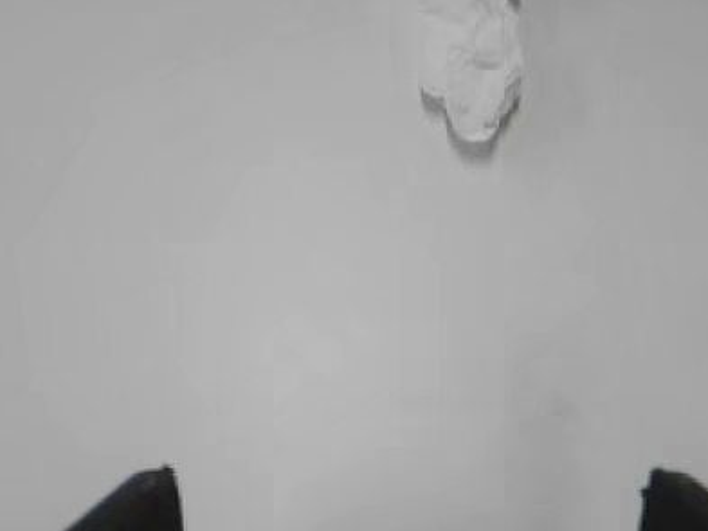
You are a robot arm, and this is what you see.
> Not the pixel distance, the real one: how far is the spot at (283, 476) from the spot at (651, 423)? Measure in m.
0.12 m.
> Along the viewing direction, how far away is the spot at (330, 521)? Measure in m.
0.29 m.
> Using depth, how far is the spot at (420, 285) from the spot at (699, 519)? Measure in m.
0.21 m.
> Where along the depth axis is the spot at (163, 18), counting from the camera? Measure in m.
0.35 m.
> Does the spot at (651, 423) lie farther from the camera than the spot at (699, 519)?
Yes.
> What depth does the camera see the spot at (283, 476) at? Measure in m.
0.29 m.
> How much distance separates the camera from the spot at (420, 285)? Measure in m.
0.31 m.
